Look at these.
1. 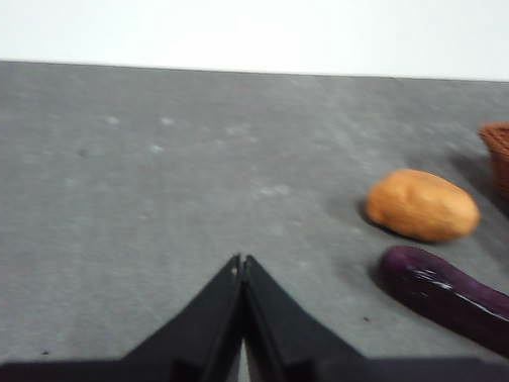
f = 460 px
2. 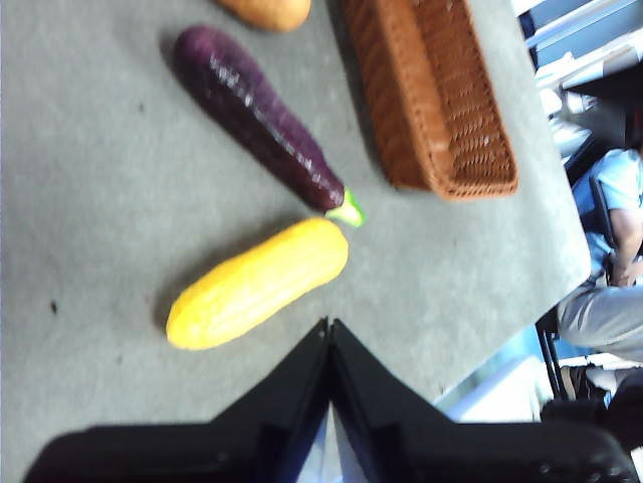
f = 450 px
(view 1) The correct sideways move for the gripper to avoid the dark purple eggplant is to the left.
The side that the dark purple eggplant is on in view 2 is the left.
